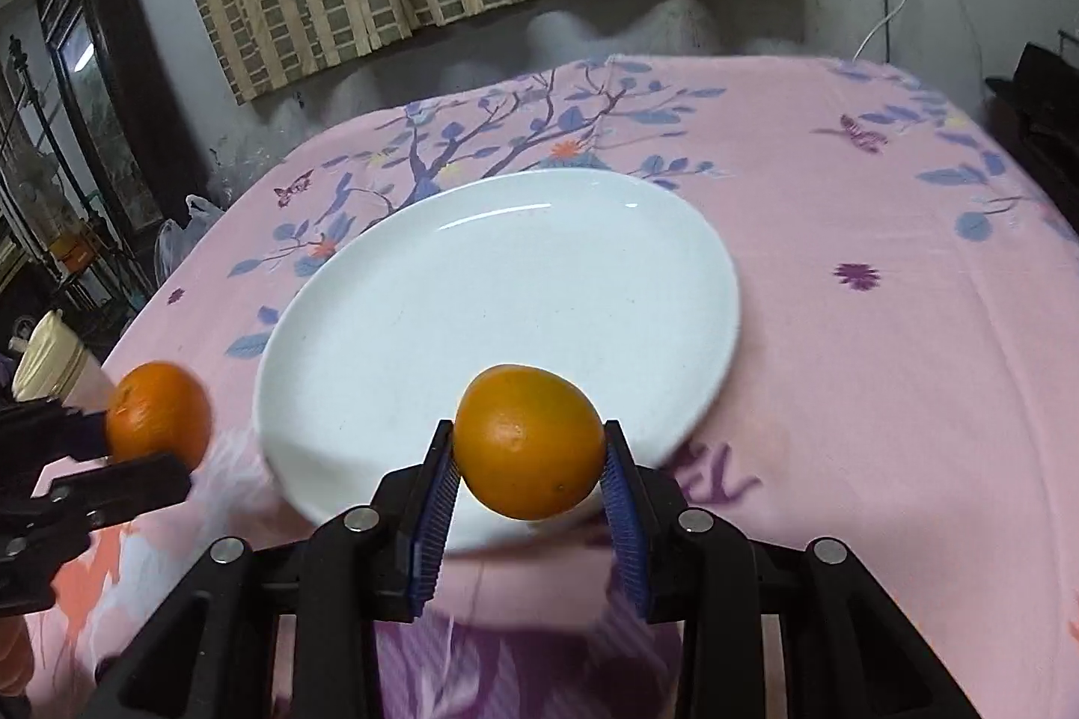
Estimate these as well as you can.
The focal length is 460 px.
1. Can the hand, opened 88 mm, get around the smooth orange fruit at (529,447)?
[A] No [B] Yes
B
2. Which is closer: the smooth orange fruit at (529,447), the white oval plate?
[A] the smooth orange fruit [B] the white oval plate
A
